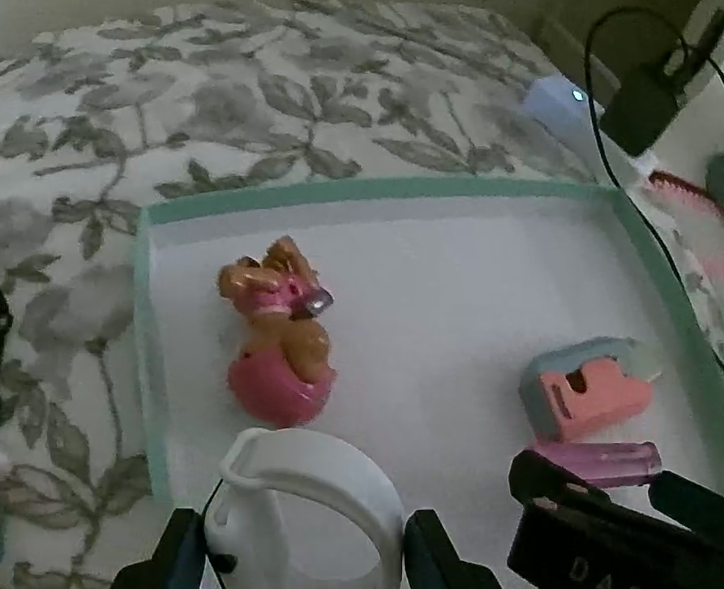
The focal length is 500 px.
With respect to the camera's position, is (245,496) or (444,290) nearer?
(245,496)

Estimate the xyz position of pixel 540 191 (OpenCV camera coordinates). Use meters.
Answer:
(0.110, -0.067, 0.290)

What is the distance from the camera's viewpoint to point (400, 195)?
0.868ft

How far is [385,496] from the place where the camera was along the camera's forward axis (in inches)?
4.43

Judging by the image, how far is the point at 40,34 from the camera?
0.36 meters

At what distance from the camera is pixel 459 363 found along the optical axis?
9.21 inches

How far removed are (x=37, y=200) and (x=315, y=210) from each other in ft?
0.52

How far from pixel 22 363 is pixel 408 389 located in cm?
18.2

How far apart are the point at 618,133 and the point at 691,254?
0.365 ft

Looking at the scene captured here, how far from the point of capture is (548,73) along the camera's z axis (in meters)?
0.45

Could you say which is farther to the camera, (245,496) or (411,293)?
(411,293)

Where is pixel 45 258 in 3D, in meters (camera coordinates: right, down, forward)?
(-0.165, -0.026, 0.227)

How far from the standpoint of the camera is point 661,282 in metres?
0.28

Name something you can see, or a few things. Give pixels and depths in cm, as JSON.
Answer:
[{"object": "white strap-like gadget", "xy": [303, 527], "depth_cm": 17.8}, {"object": "coral-and-blue cutter", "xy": [587, 385], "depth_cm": 21.8}, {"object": "floral bedspread", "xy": [19, 105], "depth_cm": 29.7}]

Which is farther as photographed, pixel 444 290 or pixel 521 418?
pixel 444 290

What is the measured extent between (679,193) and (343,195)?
1.171 ft

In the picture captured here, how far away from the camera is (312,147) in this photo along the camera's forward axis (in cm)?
30.5

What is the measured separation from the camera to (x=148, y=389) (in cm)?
17.4
